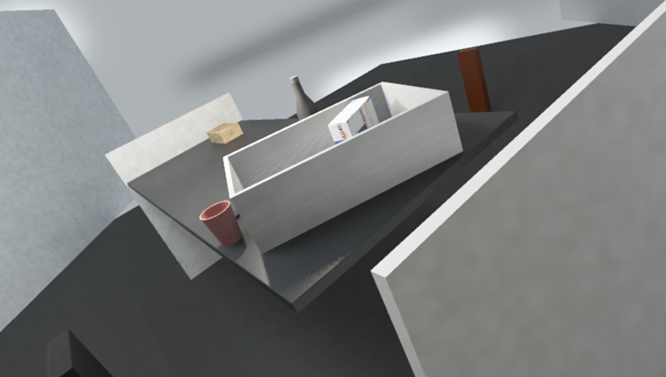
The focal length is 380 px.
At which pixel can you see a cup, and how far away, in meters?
(222, 223), 1.026 meters

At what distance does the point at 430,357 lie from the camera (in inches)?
16.25

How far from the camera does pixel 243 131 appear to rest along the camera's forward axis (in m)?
2.353

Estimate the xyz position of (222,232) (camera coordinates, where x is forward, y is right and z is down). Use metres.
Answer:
(1.037, -0.304, 0.119)

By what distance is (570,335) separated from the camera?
2.107ft

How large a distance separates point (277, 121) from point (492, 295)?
1.896 m

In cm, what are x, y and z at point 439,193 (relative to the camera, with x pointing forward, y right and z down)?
(243.2, 67.2, 2.9)

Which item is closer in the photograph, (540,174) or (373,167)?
(540,174)

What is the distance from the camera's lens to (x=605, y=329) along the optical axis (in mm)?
743

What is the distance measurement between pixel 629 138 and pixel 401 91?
0.637 m

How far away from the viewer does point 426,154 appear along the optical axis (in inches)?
39.78

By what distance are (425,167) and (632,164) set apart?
0.434 metres

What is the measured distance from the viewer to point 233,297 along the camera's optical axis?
7.423 feet

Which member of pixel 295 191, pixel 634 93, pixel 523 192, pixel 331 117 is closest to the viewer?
pixel 523 192

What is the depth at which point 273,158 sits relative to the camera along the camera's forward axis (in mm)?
1289

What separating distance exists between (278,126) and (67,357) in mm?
1391

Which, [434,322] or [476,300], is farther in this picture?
[476,300]

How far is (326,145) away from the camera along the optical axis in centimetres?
133.1
